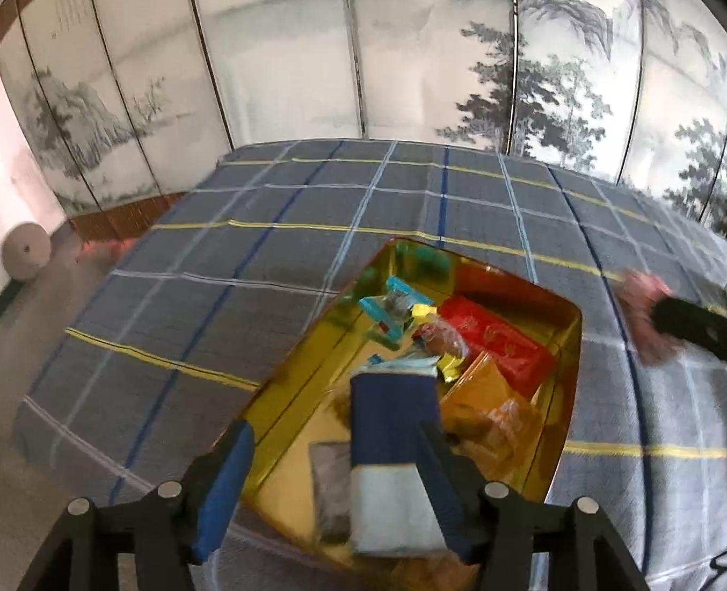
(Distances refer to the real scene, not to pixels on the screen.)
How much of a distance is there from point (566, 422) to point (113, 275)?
526mm

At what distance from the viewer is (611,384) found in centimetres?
22.0

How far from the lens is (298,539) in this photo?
0.508ft

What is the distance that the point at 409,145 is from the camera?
587 mm

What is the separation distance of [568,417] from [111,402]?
1.189 ft

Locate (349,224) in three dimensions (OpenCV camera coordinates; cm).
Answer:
(-1.6, -8.6, 39.1)

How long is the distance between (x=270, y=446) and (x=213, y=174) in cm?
54.6

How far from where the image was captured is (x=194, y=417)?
8.59 inches

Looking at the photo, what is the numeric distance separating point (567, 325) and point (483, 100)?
3.055ft

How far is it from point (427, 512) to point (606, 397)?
19.1cm

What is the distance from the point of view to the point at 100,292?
1.113 feet

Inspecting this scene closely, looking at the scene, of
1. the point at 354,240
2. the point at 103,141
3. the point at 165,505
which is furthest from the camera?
the point at 103,141

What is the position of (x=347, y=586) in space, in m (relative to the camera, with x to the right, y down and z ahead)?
(-0.005, 0.168, 0.135)

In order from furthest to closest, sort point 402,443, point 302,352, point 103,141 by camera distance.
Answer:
point 103,141
point 302,352
point 402,443

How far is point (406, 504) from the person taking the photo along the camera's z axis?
5.57 inches

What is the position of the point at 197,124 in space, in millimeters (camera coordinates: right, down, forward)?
(-626, -697, 1051)

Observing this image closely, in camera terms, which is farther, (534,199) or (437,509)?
(534,199)

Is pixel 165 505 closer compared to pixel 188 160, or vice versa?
pixel 165 505

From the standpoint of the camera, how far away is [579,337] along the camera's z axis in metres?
0.203

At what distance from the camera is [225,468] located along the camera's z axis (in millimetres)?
77

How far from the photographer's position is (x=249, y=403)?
0.179 m

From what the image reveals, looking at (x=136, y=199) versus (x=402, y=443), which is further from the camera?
(x=136, y=199)

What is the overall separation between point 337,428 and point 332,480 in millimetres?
54
